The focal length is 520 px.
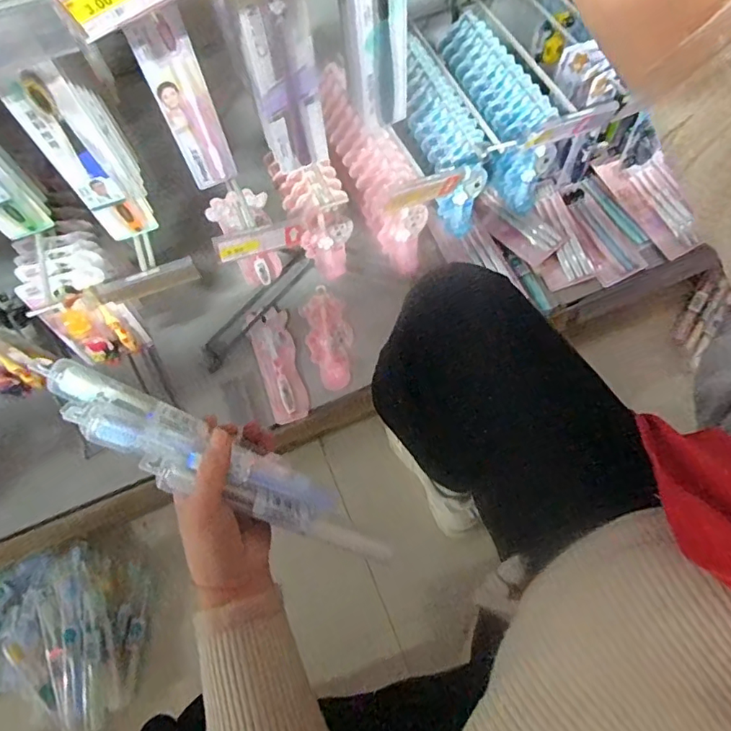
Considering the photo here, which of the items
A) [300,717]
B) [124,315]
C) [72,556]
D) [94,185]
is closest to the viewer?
[300,717]

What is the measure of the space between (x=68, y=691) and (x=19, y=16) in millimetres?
834

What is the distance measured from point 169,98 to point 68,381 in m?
0.277

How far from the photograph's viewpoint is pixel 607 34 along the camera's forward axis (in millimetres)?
267

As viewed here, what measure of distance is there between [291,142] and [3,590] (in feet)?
2.709

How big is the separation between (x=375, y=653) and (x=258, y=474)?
54.7cm

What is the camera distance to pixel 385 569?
34.42 inches

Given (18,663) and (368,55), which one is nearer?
(368,55)

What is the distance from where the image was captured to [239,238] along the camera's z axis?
22.66 inches

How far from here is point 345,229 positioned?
2.540ft

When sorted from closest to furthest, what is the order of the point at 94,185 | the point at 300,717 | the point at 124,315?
the point at 300,717
the point at 94,185
the point at 124,315

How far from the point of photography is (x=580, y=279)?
0.906 meters

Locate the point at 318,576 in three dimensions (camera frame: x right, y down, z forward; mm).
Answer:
(-75, 333, 823)

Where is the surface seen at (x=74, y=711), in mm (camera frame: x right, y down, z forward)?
(-415, 494, 743)

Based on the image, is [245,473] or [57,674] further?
[57,674]

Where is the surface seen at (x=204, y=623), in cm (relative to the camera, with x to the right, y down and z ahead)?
(-11.1, 17.8, 35.9)

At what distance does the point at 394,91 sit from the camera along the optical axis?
0.558 metres

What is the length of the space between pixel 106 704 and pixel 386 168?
85.9cm

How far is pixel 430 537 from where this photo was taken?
0.931 meters

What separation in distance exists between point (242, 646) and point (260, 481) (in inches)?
4.42

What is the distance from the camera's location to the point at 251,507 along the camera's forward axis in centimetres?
39.6

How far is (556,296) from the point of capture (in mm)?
899

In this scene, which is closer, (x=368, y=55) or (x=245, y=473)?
(x=245, y=473)
